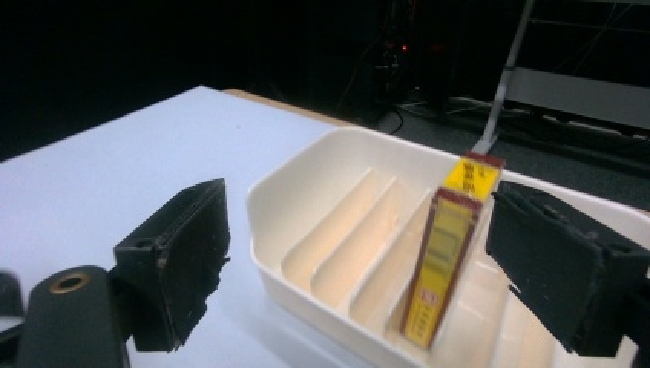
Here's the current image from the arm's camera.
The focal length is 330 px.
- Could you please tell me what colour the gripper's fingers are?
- The gripper's fingers are black.
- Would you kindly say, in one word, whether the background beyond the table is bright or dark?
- Dark
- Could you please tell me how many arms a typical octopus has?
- A typical octopus has eight arms.
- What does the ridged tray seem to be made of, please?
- Moulded plastic
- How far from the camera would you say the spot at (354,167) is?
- 11.9 in
